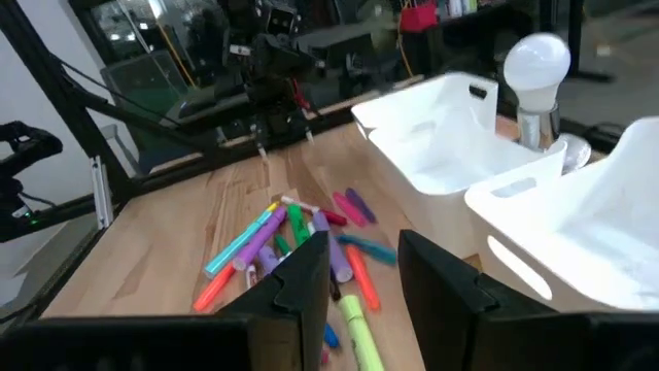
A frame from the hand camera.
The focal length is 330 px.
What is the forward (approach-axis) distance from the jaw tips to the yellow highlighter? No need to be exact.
96 mm

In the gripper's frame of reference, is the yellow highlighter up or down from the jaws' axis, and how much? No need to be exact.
143 mm down

